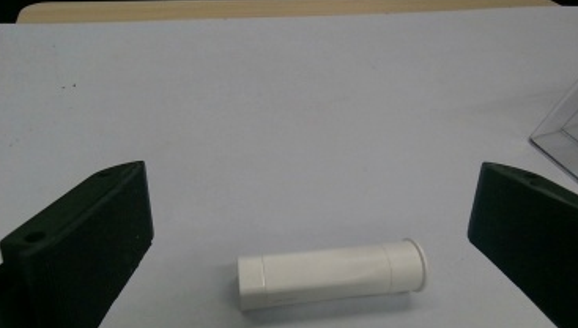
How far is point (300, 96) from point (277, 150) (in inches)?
2.61

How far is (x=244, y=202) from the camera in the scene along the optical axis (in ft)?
0.671

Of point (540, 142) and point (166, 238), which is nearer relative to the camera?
point (166, 238)

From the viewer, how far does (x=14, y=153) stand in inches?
8.12

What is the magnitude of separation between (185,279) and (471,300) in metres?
0.150

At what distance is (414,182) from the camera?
234mm

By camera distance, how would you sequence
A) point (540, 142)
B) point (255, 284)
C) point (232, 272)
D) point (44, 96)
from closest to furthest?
point (255, 284), point (232, 272), point (44, 96), point (540, 142)

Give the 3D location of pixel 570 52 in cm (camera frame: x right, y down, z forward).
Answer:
(33.8, -13.3, 41.1)

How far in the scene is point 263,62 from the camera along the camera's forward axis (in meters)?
0.312

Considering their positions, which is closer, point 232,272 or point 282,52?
point 232,272

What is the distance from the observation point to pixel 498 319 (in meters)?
0.174

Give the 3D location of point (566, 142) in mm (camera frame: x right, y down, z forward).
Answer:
(231, -18, 283)

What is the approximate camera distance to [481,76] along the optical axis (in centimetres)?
34.5

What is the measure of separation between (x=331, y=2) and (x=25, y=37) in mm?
354

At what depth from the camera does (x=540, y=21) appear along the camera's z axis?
473 millimetres

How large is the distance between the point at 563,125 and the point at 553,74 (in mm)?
113

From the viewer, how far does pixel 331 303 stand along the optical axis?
0.169 m

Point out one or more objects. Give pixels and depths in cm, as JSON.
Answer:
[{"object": "white cylinder", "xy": [333, 273], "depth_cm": 15.7}]
